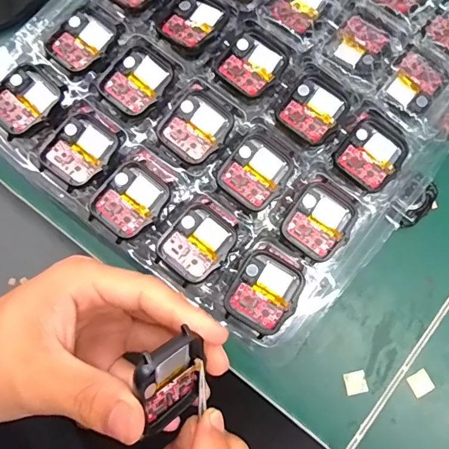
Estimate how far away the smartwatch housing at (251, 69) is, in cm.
27.7
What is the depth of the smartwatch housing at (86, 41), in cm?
28.1
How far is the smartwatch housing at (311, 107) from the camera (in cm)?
27.4
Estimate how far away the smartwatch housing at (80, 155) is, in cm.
26.7
